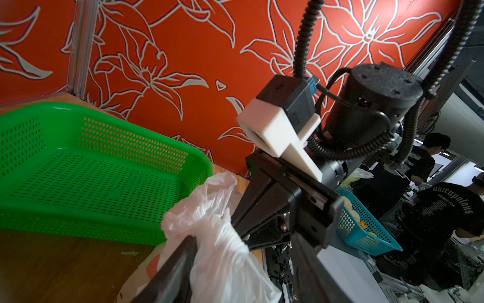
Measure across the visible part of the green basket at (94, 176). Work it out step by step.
True size ≈ 25.6 cm
Edge pixels: (95, 238), (109, 115)
Apparent size = √((109 − 95)² + (238 − 115)²) = 124 px
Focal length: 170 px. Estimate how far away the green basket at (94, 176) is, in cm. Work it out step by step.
Distance = focal length × true size / apparent size = 170 × 25.6 / 124 = 35.1 cm
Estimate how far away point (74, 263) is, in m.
0.260
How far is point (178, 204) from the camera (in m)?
0.119
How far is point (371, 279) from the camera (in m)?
0.611
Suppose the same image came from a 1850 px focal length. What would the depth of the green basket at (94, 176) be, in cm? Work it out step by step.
Distance = focal length × true size / apparent size = 1850 × 25.6 / 124 = 381.9 cm
